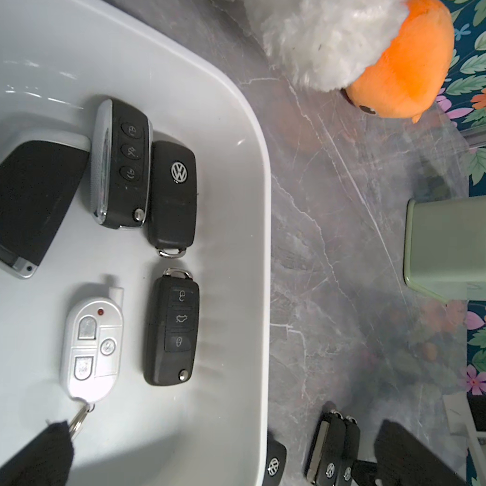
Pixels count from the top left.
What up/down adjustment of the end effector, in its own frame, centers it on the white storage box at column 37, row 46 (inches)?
up by 4.0 inches
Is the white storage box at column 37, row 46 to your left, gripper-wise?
yes
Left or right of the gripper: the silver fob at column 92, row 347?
left
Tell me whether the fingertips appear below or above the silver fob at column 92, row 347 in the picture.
below
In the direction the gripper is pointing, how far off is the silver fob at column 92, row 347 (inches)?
2.9 inches
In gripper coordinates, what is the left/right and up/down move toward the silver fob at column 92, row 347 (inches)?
left by 3.0 inches and down by 1.2 inches
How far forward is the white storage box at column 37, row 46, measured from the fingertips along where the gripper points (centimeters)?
9.5 centimeters
